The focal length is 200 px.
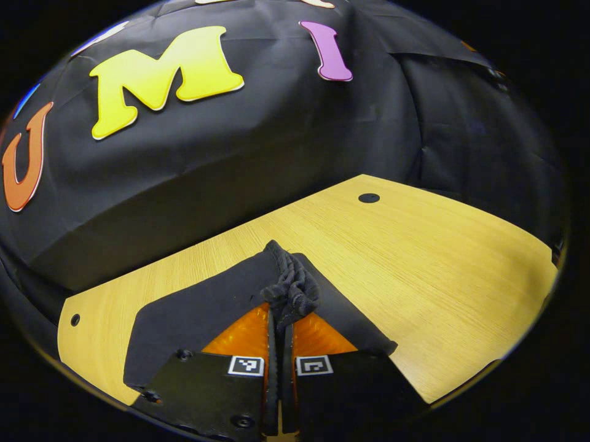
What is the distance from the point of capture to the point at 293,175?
0.499 metres

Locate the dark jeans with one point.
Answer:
[291,288]

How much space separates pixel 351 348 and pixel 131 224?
0.490 metres

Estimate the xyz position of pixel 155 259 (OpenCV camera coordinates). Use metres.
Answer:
(-0.355, 0.113, 0.403)

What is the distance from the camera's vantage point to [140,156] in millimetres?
288

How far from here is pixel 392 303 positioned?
0.185 m

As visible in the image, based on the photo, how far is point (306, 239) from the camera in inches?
13.56

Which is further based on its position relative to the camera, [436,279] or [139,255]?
[139,255]

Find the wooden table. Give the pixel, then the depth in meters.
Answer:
(413, 258), 0.236 meters

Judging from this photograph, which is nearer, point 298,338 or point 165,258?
point 298,338

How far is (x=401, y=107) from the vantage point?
554 mm

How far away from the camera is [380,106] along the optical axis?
1.744ft

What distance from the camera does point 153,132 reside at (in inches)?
11.00

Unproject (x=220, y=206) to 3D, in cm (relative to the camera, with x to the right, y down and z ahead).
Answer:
(-17.6, -4.0, 44.1)

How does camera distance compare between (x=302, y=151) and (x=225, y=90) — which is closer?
(x=225, y=90)

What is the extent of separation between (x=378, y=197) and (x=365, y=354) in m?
0.407

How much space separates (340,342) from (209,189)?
41.8 centimetres

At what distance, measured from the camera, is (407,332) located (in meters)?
0.146

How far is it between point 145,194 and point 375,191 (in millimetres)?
526
